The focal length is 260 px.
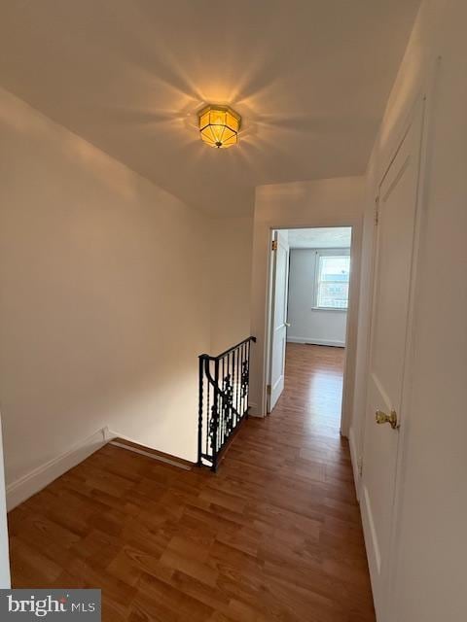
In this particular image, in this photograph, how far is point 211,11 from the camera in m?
1.04

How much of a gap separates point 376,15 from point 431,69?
19.0 inches

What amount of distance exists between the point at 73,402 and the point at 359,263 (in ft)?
8.91

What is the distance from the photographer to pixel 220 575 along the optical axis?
127cm

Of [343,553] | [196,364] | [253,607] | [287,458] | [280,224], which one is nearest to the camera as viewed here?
[253,607]

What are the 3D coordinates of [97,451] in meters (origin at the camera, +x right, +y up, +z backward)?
(-1.17, -1.21, -2.23)

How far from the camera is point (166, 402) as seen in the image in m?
3.28

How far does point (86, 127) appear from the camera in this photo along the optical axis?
5.97 ft

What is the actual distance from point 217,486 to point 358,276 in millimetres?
2099

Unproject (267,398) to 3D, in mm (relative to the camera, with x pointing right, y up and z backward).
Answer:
(374, -982, -2889)

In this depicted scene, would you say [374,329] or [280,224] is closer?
[374,329]

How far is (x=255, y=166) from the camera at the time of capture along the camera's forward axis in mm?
2266

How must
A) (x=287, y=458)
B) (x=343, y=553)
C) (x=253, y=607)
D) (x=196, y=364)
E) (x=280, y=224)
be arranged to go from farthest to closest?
(x=196, y=364) → (x=280, y=224) → (x=287, y=458) → (x=343, y=553) → (x=253, y=607)

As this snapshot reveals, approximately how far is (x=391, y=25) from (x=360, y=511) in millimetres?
2511

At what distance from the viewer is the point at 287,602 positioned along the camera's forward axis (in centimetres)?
118

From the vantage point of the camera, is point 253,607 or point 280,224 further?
point 280,224

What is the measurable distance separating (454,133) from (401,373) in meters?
0.75

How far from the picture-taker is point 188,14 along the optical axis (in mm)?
1049

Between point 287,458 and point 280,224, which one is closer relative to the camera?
point 287,458

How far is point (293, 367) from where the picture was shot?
4.71 meters

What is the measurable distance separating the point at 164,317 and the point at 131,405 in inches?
41.0

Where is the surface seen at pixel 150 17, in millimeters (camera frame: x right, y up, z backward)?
(-341, 1208, -1063)

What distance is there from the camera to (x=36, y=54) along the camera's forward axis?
1259 mm
